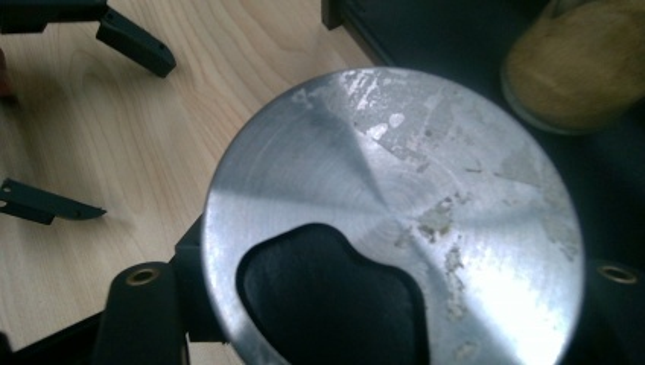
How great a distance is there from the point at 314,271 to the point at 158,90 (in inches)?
8.20

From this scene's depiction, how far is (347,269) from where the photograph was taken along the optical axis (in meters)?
0.065

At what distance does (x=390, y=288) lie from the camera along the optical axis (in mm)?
63

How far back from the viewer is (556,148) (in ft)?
0.667

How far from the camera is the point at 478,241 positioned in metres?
0.065

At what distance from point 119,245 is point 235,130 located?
3.78 inches

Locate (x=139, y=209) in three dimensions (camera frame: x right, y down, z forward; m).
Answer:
(-0.108, 0.016, 0.195)

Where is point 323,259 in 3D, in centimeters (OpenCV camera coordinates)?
(0.0, 1.5, 6.6)

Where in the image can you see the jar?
(584,69)

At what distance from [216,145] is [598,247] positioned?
0.232 m

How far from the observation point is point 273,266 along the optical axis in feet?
0.216

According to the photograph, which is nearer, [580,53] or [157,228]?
[580,53]

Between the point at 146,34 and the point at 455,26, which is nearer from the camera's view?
the point at 146,34

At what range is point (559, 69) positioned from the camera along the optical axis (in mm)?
157

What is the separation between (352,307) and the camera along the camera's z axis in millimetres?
62

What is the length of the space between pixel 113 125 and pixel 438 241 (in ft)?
0.730

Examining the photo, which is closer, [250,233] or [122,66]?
[250,233]

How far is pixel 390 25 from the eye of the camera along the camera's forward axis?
0.794 ft
